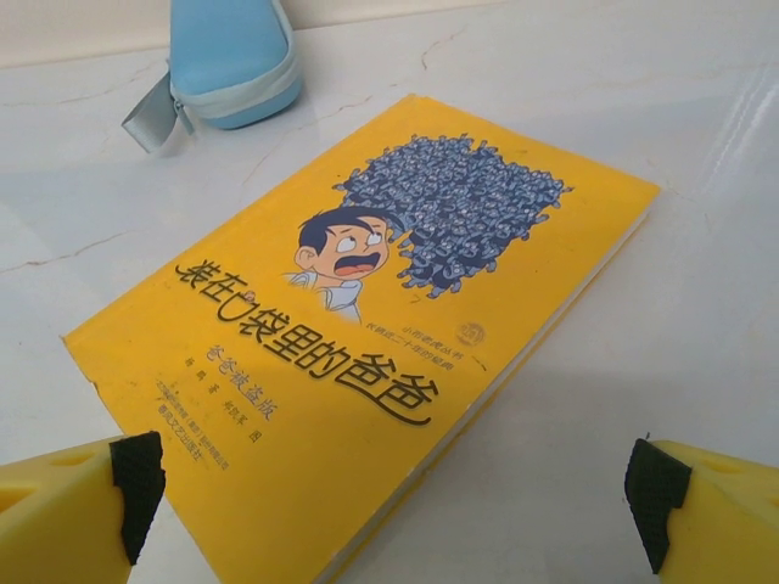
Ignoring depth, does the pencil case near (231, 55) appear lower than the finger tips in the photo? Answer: no
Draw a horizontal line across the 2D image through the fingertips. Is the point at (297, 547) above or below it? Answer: below
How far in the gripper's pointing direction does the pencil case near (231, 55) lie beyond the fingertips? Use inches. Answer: 9.2 inches
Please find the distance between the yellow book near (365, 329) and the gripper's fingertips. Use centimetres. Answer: 8.2 centimetres
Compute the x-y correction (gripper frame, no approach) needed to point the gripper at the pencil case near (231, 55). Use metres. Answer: 0.092 metres left / 0.071 metres up
